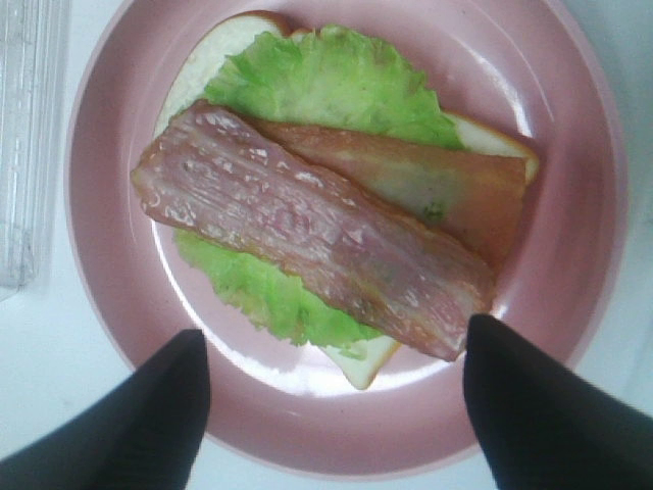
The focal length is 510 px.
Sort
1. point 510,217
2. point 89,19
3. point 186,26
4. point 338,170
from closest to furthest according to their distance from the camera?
1. point 510,217
2. point 338,170
3. point 186,26
4. point 89,19

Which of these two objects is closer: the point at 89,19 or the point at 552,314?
the point at 552,314

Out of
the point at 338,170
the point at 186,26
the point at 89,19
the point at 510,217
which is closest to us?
the point at 510,217

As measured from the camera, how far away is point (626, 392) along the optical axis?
0.194m

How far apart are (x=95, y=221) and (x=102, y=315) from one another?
0.131ft

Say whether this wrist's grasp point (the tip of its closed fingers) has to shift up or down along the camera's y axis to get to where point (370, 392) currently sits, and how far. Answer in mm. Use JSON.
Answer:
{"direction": "down", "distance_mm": 39}

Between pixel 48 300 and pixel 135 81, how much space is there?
0.129 meters

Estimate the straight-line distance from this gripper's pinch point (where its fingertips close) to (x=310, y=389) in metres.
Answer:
0.110

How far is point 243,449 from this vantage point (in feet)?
0.687

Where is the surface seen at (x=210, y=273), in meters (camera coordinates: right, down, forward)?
(-0.046, 0.019, 0.204)

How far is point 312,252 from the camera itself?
0.609 feet

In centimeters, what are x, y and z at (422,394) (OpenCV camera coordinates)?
(3.9, 6.8, 20.7)

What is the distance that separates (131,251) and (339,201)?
4.15 inches

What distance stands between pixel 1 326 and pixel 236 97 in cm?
19.5

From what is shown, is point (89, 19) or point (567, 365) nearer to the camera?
point (567, 365)

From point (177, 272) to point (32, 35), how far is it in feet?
0.425

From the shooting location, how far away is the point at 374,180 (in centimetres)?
17.4

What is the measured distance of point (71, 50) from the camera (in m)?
0.236

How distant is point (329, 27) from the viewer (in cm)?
17.6

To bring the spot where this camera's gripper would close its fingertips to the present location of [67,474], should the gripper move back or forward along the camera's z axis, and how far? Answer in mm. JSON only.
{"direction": "back", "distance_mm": 55}

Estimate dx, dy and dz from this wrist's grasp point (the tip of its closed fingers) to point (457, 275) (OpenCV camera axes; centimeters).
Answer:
(4.2, -1.5, 4.4)

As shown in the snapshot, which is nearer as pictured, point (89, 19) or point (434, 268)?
point (434, 268)

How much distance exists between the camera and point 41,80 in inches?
9.55

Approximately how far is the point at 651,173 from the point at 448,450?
0.396 feet

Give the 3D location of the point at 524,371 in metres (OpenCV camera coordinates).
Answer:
(0.035, 0.026, 0.091)

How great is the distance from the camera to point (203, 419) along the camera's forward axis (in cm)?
11.5

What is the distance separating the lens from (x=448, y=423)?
19.3 centimetres
